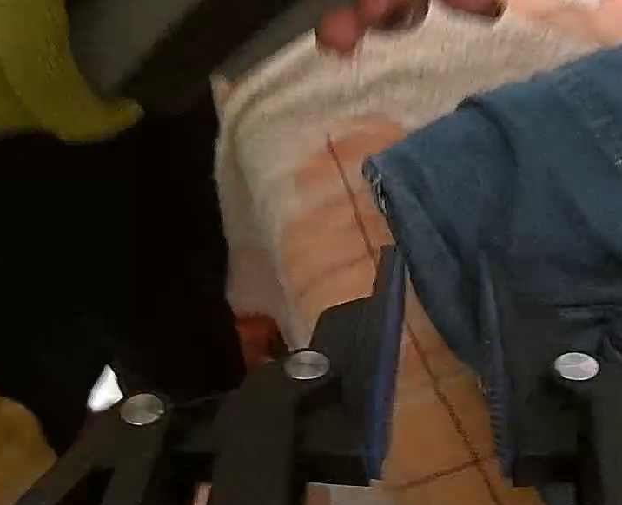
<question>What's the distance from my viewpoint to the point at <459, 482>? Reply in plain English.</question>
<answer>The camera sees the point at <459, 482> at a depth of 5.7 in.</answer>
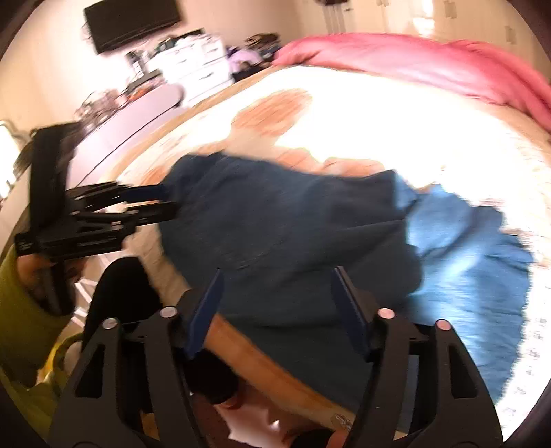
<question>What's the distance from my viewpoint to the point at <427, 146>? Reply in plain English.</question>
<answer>The camera sees the point at <427, 146> at a depth of 10.8 in.</answer>
